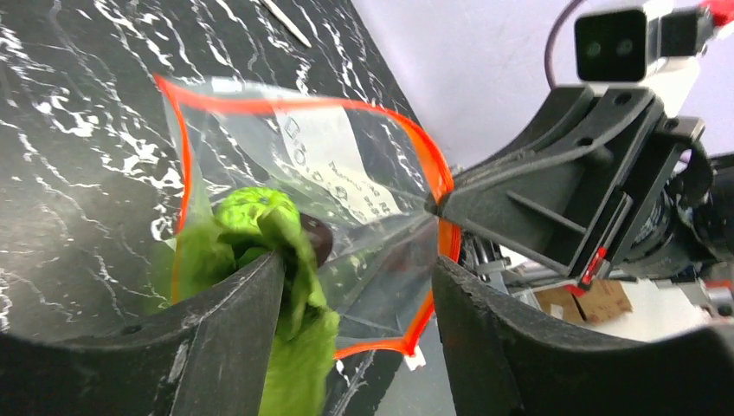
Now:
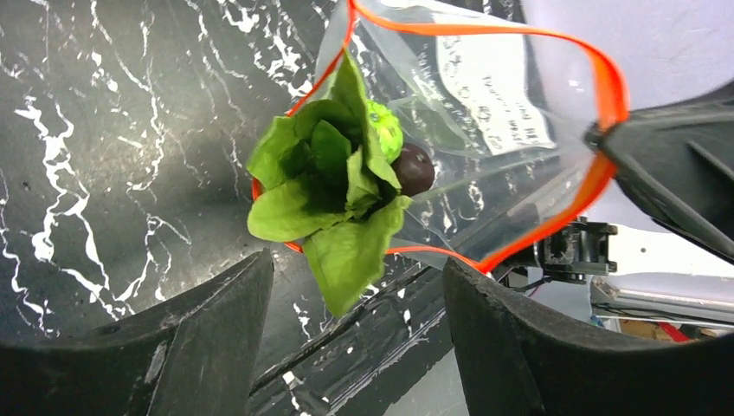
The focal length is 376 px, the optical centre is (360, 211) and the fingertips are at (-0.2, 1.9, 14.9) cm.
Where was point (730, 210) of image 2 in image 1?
[555, 236]
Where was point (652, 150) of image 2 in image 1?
[481, 208]
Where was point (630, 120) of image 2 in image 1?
[456, 188]
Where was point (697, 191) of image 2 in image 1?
[527, 229]
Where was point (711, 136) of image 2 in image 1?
[524, 184]
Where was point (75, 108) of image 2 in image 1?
out of view
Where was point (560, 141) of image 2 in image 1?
[410, 211]
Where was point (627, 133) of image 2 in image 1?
[457, 201]
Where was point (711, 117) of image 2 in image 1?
[517, 170]
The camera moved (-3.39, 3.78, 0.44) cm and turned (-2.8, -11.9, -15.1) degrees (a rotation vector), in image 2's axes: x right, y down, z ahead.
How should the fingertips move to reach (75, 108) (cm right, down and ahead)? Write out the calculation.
Same point in image 1: out of view, so can't triangulate
Depth by eye ≈ 27.7 cm
Right of the camera ≈ -21.4 cm
Down from the camera ≈ -7.7 cm
From the fingertips = (right, down, depth) − fingertips = (-21.4, -7.7, 27.7) − (-0.2, 1.9, 14.9) = (-21.2, -9.6, 12.8) cm
If I closed now, would that point be between the fingertips? no
